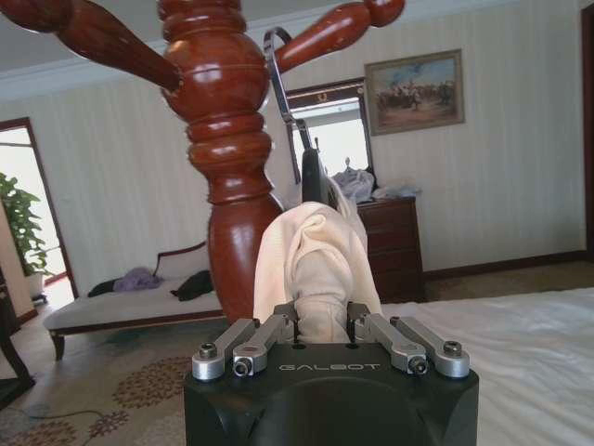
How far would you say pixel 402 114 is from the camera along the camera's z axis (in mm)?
3168

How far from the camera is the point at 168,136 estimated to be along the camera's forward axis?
10.900 feet

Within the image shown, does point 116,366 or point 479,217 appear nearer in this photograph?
point 116,366

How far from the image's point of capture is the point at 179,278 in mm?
3381

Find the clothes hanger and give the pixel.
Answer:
(315,177)

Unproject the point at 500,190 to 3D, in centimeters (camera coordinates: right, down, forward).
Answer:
(180.4, -33.7, 323.6)

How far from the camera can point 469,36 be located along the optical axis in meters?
3.03

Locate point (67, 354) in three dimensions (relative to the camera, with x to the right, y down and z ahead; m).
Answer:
(-1.963, 1.076, 3.074)

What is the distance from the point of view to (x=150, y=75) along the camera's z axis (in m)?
0.23

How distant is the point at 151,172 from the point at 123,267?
98.6 cm

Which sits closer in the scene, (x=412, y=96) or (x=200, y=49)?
(x=200, y=49)

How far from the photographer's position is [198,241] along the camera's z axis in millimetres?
3487

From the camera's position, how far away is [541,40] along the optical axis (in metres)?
3.00

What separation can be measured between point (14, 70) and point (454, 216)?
13.685 ft

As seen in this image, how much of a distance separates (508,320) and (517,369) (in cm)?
31.2

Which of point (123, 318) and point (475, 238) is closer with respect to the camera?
point (123, 318)

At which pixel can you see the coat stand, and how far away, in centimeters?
(224, 158), 28.9 centimeters

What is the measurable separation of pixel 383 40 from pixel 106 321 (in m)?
3.25

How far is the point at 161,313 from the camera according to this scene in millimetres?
2829
